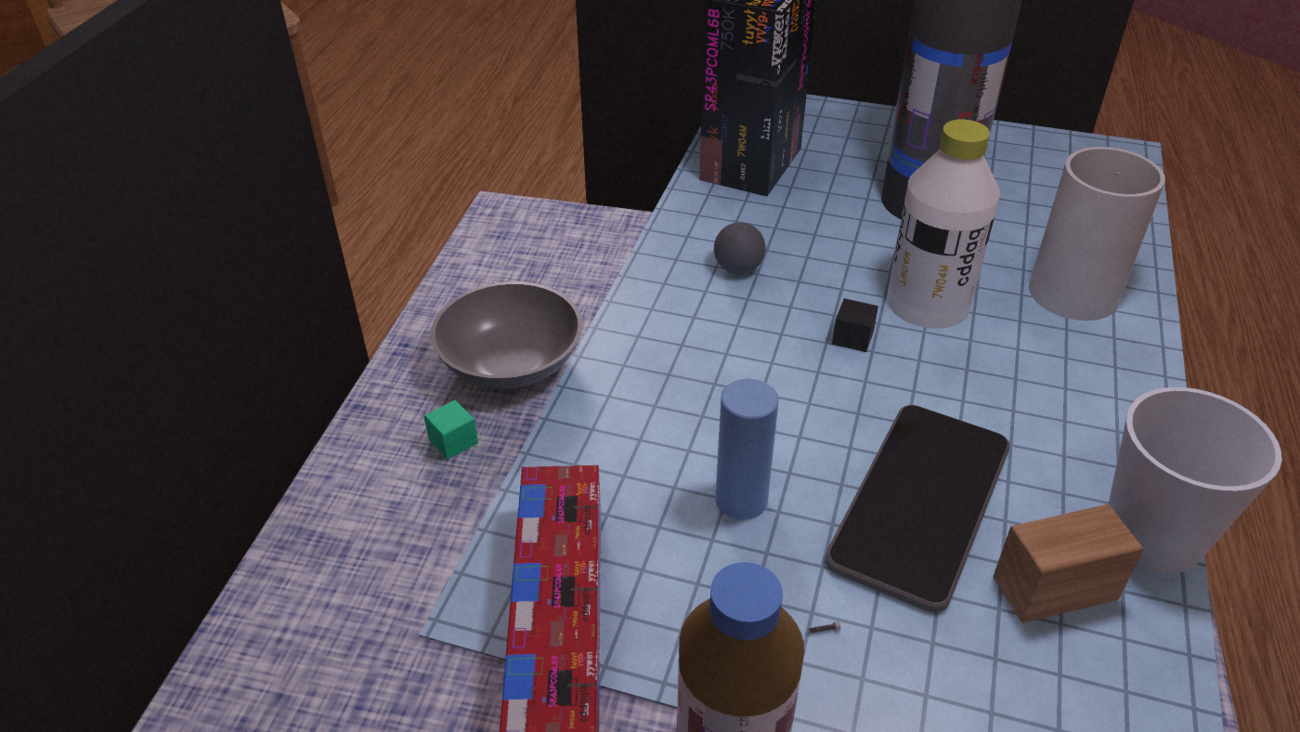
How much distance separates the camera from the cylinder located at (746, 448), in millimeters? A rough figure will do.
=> 583 mm
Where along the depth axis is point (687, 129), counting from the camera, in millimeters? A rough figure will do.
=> 1216 mm
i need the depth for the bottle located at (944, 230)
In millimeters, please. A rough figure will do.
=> 702 mm
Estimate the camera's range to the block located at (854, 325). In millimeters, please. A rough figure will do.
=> 726 mm
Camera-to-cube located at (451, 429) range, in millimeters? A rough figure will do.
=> 653 mm
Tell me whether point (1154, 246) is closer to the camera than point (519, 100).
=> yes
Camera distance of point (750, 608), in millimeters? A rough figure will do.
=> 425 mm
